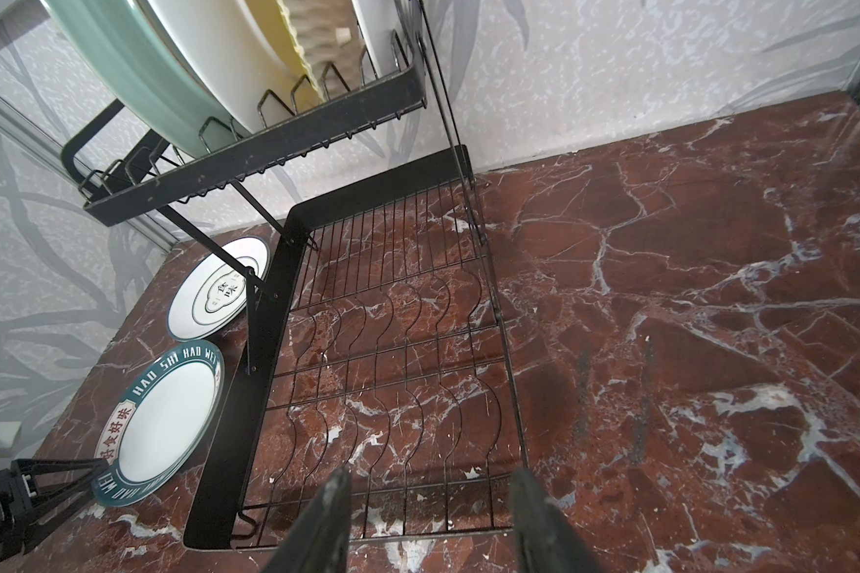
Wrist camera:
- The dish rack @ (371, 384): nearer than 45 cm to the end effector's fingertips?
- yes
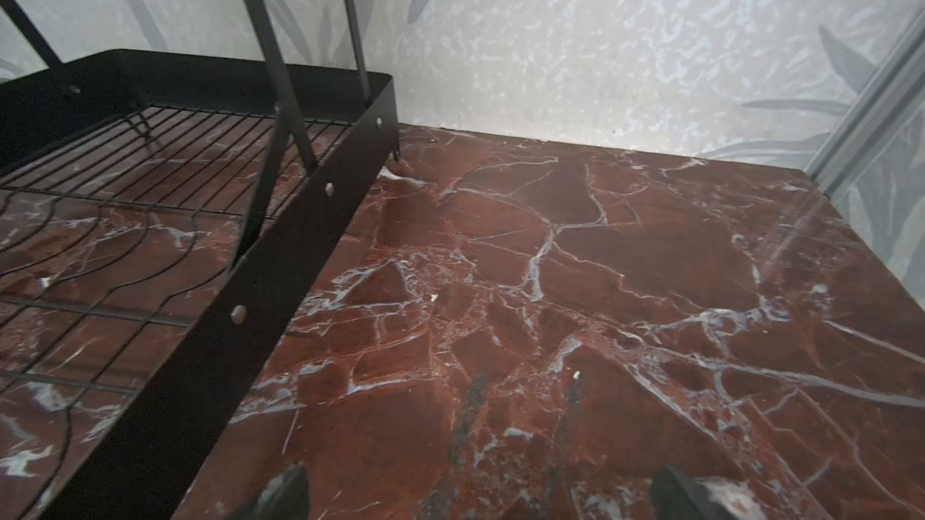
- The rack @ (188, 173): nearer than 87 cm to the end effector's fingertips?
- yes
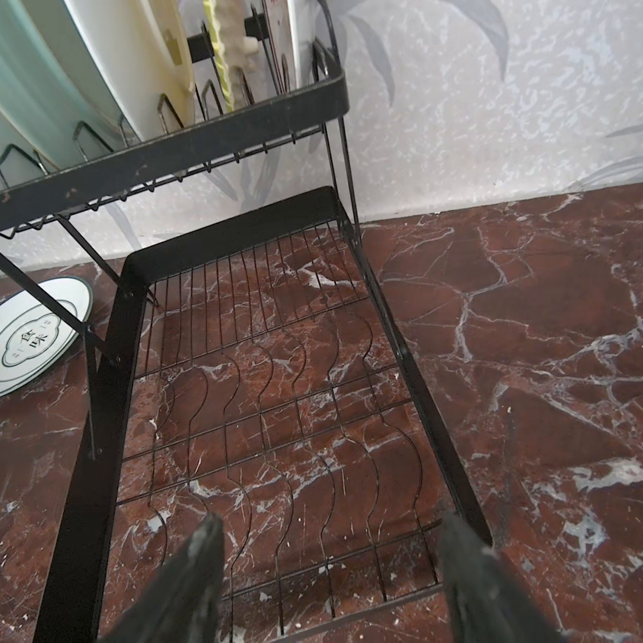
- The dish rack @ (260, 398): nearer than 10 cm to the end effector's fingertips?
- no
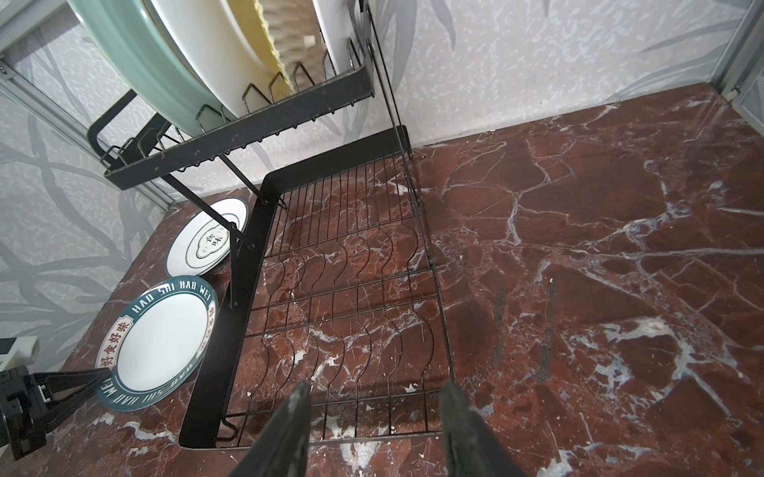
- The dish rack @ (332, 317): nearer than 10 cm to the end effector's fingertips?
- no
